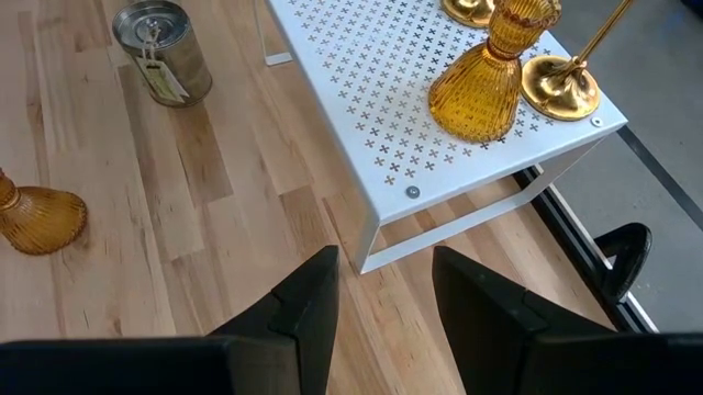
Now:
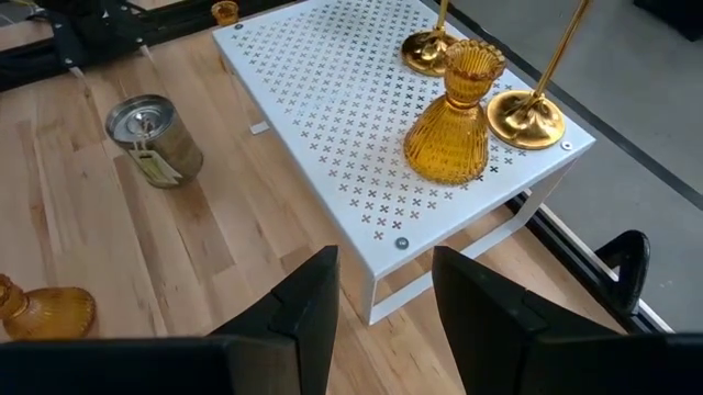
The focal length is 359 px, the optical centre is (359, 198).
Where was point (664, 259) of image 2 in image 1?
[647, 263]
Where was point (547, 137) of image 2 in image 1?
[578, 109]
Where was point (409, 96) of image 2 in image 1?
[441, 43]
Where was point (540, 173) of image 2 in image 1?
[565, 146]
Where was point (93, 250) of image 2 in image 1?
[90, 158]
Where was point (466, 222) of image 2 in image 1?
[481, 181]
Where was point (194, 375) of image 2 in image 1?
on the gripper
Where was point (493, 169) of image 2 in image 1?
[517, 133]
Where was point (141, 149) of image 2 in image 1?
[149, 58]
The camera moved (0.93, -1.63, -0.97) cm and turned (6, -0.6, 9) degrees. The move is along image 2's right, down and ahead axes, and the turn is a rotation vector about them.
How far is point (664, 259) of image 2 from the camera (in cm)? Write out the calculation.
Same point in image 1: (647, 263)
Lens distortion: small
With the camera's turn undone = (647, 263) rotated by (-6, 0.6, -9) degrees = (668, 255)
Disparity in x = 668 - 664 = 4 px, too small to triangulate
Estimated depth ≈ 130.1 cm
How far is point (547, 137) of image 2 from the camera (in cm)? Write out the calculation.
Same point in image 1: (578, 109)
Lens distortion: small
With the camera's turn undone = (578, 109) rotated by (-6, 0.6, -9) degrees = (564, 115)
Disparity in y = 115 - 137 = -22 px
Pixels from centre = 115 - 198 = -83 px
Depth = (focal length * move down - pixels from centre * move ahead) / disparity = (359 * (-1.63) - (-83) * (-0.97)) / (-22) = (-585.17 - 80.51) / (-22) = -665.68 / (-22) = 30.3 cm
